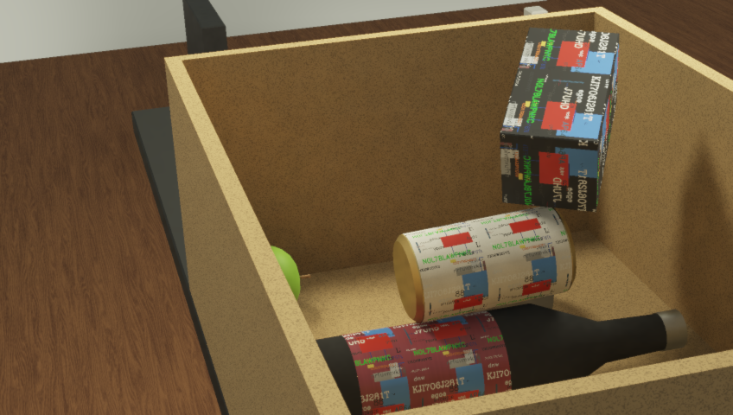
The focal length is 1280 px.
[request] the camera and the box at (559, 119) more than 57 centimetres apart?
A. Yes
B. No
[reply] A
[request] What's the depth of the bottle at (485, 354) in this frame?
A. 166.9 centimetres
B. 91.1 centimetres
C. 49.7 centimetres
[reply] B
[request] checking depth order, the spot at (64, 329) or the can at (484, 263) nearer the camera?
A. the can at (484, 263)
B. the spot at (64, 329)
[reply] A
[request] Could you estimate how far the spot at (36, 104) is from the camera?
A. 463.5 centimetres
B. 260.6 centimetres
[reply] A
[request] Can you tell if the spot at (330, 181) is more than 300 centimetres away from the camera?
A. No
B. Yes
[reply] A
[request] The spot at (56, 413) — depth?
A. 556.3 centimetres
B. 1135.8 centimetres
C. 272.5 centimetres
[reply] C
[request] I'm trying to tell which is farther from the camera, the spot at (22, 213) or the spot at (605, 234).
A. the spot at (22, 213)
B. the spot at (605, 234)
[reply] A
[request] Tell me the distance from the viewpoint to the spot at (350, 169).
A. 65.1 centimetres
B. 36.8 centimetres
C. 115.2 centimetres
[reply] C
